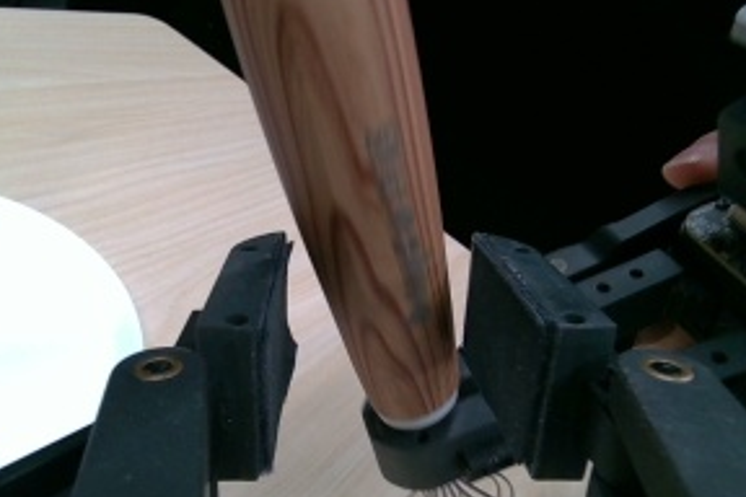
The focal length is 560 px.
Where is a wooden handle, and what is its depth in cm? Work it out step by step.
Location: (363, 192)
Edge pixels: (291, 208), (434, 163)
Apparent size = √((434 - 291)² + (208 - 163)²) = 150 px
Actual size ≈ 2.4 cm
Depth = focal length × actual size / apparent size = 560 × 2.4 / 150 = 9.0 cm
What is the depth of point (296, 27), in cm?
7.5
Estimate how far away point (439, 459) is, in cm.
13.3
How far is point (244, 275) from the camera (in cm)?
9.3
